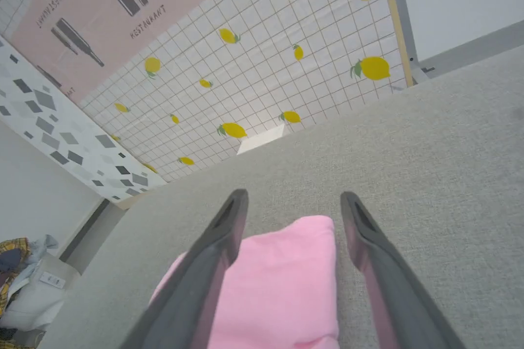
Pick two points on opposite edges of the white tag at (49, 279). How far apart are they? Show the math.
Actual size ≈ 10.8 cm
Opposite edges: (41, 275), (63, 285)
Size in the image = √((63 − 41)² + (285 − 275)²) = 24 px
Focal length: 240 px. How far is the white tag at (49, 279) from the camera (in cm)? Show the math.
Depth = focal length × actual size ÷ size in the image = 240 × 10.8 ÷ 24 = 108.0 cm
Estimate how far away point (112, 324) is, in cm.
30.6
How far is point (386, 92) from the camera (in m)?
0.819
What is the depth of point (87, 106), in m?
1.027
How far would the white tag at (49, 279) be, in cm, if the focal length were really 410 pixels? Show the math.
Depth = focal length × actual size ÷ size in the image = 410 × 10.8 ÷ 24 = 184.5 cm
